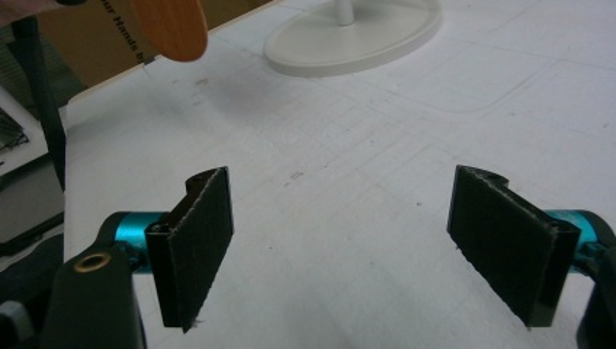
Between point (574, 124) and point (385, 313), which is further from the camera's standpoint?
point (574, 124)

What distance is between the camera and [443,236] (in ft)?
0.516

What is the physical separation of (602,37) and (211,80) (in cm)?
36.9

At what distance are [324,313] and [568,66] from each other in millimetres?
245

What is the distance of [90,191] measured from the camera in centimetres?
27.2

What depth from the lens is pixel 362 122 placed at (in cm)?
24.2

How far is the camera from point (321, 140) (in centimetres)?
23.9

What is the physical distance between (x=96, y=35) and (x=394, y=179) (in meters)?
1.944

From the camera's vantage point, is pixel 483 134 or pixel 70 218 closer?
pixel 483 134

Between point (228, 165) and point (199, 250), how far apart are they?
0.178 m

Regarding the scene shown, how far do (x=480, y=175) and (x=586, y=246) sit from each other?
0.030 metres

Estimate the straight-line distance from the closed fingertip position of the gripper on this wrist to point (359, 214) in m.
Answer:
0.072

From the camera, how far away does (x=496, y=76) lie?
0.790ft

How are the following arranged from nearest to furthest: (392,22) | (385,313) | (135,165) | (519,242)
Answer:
1. (519,242)
2. (385,313)
3. (135,165)
4. (392,22)

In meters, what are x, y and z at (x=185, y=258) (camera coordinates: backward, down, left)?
(-0.068, 0.018, 0.027)

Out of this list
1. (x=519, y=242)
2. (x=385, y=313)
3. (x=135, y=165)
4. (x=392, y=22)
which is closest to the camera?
(x=519, y=242)

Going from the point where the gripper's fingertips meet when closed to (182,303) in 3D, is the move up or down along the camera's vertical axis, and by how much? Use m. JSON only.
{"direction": "down", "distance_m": 0.019}

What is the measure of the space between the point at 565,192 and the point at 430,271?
0.081 m

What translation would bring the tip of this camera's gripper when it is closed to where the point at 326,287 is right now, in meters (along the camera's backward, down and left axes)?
(-0.042, 0.047, 0.000)

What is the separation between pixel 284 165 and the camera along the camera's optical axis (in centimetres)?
23.0

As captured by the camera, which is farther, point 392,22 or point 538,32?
point 392,22

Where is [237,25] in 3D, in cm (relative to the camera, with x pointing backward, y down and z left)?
(-51.7, -24.5, 11.5)

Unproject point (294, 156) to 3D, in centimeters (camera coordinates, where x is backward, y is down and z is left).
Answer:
(-23.4, -1.3, 1.0)

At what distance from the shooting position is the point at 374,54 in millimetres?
296

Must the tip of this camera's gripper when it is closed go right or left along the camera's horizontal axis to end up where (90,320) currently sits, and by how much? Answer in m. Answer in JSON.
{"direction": "left", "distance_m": 0.042}

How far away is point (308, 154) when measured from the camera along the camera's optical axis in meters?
0.231

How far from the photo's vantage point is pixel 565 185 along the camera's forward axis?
0.159 meters
